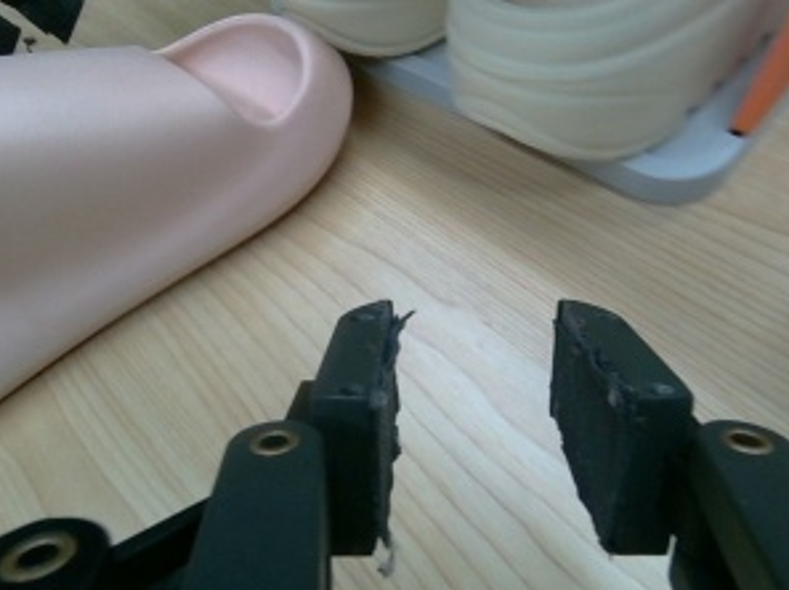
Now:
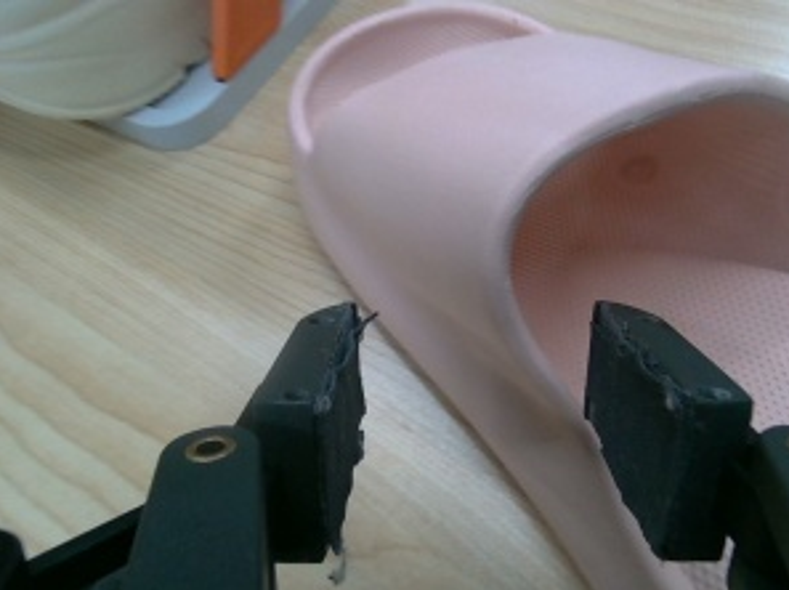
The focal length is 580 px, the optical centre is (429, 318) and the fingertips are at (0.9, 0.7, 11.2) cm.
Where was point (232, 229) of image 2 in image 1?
[766, 321]
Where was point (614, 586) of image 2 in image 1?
out of view
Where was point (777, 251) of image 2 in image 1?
out of view
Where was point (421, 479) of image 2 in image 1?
out of view
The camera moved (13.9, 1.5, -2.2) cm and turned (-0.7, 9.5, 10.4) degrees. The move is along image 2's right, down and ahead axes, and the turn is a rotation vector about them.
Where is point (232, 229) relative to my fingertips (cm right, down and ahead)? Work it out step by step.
Same point in image 1: (766, 321)
Lens distortion: small
Without the rotation = (766, 321) rotated by (0.7, -9.5, -10.4) degrees = (643, 266)
Disparity in x = 643 − 232 = 411 px
Pixels from centre = 643 − 429 = 214 px
Depth = (focal length × move right − pixels from centre × move ahead) / disparity = (580 × 13.9 − 214 × (-2.2)) / 411 = (8062 − (-470.8)) / 411 = 8532.8 / 411 = 20.8 cm
Right of the camera = (x − centre x) × depth / focal length = (232 − 429) × 20.8 / 580 = -7.1 cm
Down from the camera = (y − centre y) × depth / focal length = (229 − 318) × 20.8 / 580 = -3.2 cm
Offset = (right, down, depth) − fingertips = (-7.1, -3.2, 20.8) − (0.9, 0.7, 11.2) = (-8.0, -3.9, 9.6) cm
Between the fingers? no
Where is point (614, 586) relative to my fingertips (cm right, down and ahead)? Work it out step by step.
Same point in image 1: out of view, so can't triangulate
Depth ≈ 10.9 cm
Right of the camera = (x − centre x) × depth / focal length = (614 − 429) × 10.9 / 580 = 3.5 cm
Down from the camera = (y − centre y) × depth / focal length = (586 − 318) × 10.9 / 580 = 5.0 cm
Offset = (right, down, depth) − fingertips = (3.5, 5.0, 10.9) − (0.9, 0.7, 11.2) = (2.6, 4.3, -0.3) cm
Between the fingers? no
